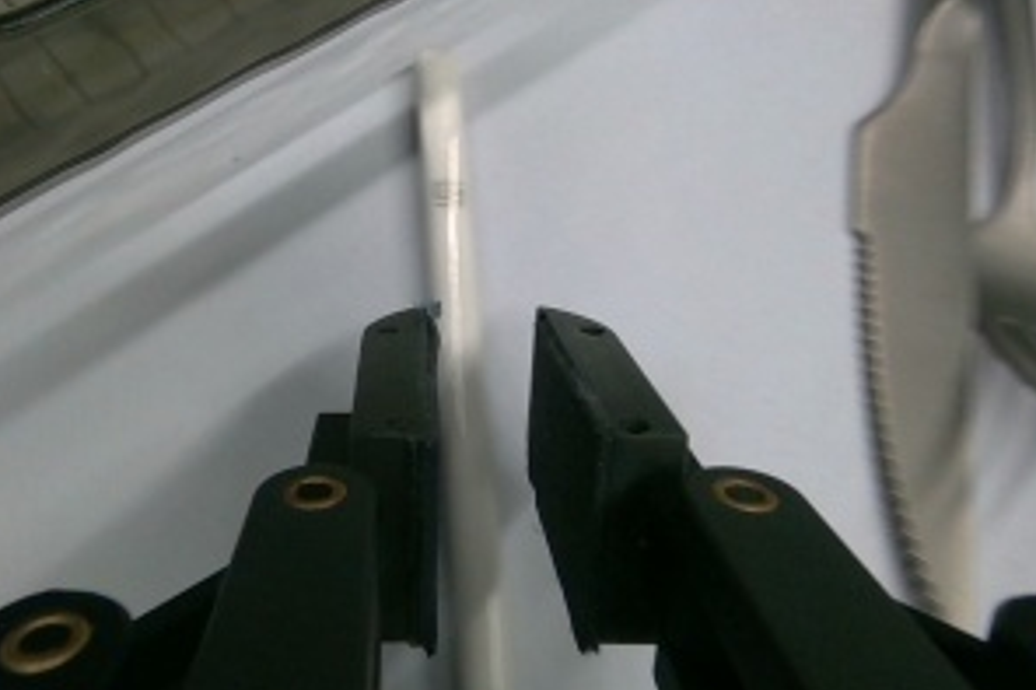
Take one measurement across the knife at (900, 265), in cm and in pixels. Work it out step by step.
Physical size ≈ 2.0 cm
Edges: (858, 265), (970, 266)
Size in the image = √((970 − 858)² + (266 − 265)²) = 112 px
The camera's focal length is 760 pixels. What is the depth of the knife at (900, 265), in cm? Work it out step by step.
Depth = focal length × physical size / size in the image = 760 × 2.0 / 112 = 13.6 cm
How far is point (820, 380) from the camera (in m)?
0.129
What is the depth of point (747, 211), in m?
0.141
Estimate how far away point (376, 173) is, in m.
0.137
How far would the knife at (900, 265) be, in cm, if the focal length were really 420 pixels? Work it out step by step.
Depth = focal length × physical size / size in the image = 420 × 2.0 / 112 = 7.5 cm
